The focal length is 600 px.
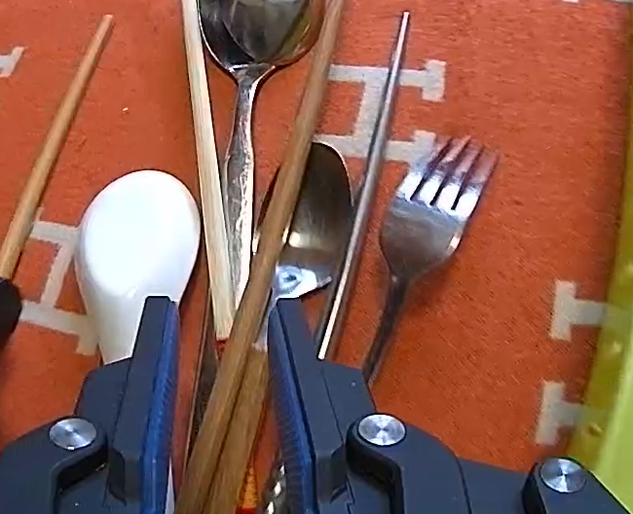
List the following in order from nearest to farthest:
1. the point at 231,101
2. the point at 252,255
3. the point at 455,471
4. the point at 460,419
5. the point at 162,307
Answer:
1. the point at 455,471
2. the point at 162,307
3. the point at 460,419
4. the point at 252,255
5. the point at 231,101

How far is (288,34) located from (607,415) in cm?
15.4

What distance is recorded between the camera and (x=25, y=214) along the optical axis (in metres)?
0.19

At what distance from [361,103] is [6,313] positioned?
134 millimetres

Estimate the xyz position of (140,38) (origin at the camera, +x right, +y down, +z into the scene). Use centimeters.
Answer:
(-6.7, -8.5, 21.4)

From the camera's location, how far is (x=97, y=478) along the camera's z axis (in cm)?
7.6

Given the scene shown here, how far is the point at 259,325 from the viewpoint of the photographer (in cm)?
15.7

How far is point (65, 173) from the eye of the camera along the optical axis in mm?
197

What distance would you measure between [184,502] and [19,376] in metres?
0.07

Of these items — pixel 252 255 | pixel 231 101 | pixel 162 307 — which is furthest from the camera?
pixel 231 101

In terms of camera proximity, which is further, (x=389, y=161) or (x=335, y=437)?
(x=389, y=161)

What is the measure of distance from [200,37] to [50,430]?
6.08 inches

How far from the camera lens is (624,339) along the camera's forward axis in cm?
12.2

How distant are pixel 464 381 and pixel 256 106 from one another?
110 millimetres

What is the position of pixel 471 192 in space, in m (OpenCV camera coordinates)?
(0.042, -0.016, 0.155)

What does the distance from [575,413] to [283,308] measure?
0.287 ft

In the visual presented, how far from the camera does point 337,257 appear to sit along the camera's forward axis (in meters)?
0.17

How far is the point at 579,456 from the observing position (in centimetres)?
12.9

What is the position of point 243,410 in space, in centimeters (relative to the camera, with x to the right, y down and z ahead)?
(-1.7, 3.9, 14.6)

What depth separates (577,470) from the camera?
0.08 meters

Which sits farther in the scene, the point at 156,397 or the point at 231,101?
the point at 231,101

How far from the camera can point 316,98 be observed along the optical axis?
0.606ft

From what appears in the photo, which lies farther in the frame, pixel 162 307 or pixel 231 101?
pixel 231 101
